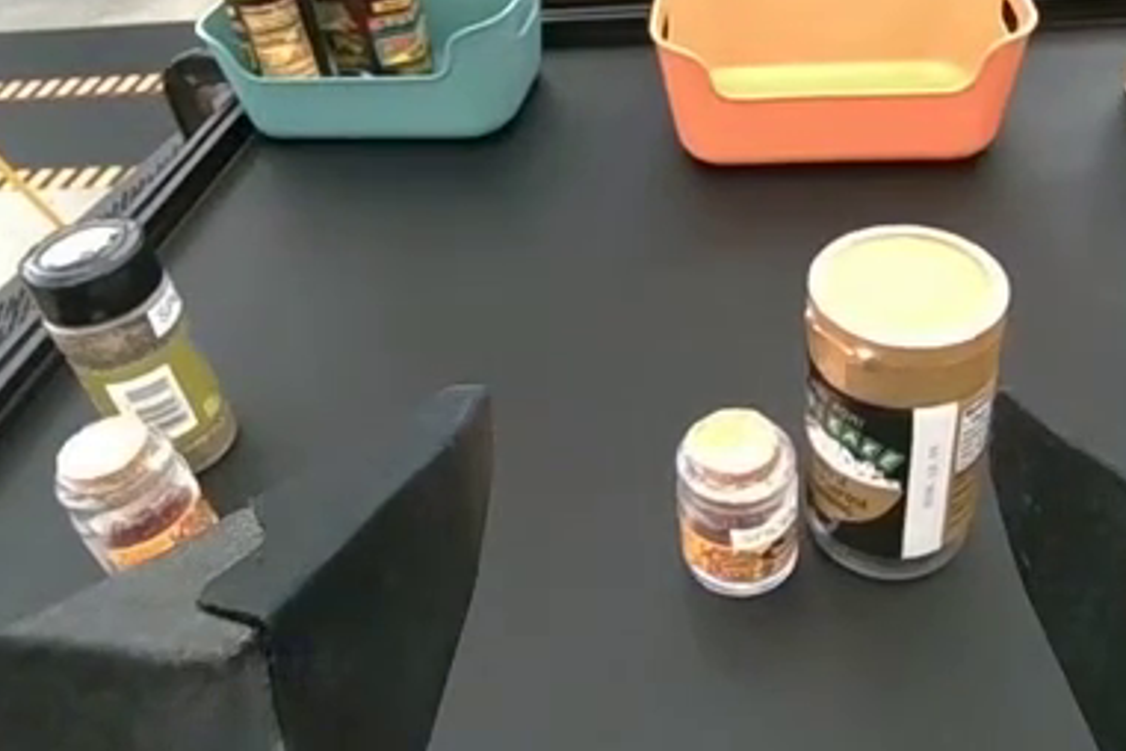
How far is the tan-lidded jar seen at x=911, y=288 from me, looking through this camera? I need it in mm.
Approximately 289 mm.
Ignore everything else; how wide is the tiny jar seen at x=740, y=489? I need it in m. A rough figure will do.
roughly 0.04 m
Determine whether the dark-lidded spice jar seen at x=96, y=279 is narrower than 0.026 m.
Nope
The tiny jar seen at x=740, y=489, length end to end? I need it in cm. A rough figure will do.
I'd say 7 cm.
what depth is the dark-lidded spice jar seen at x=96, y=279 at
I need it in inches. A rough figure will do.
Close to 14 in.
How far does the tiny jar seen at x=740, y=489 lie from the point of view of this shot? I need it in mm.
Estimated at 309 mm.
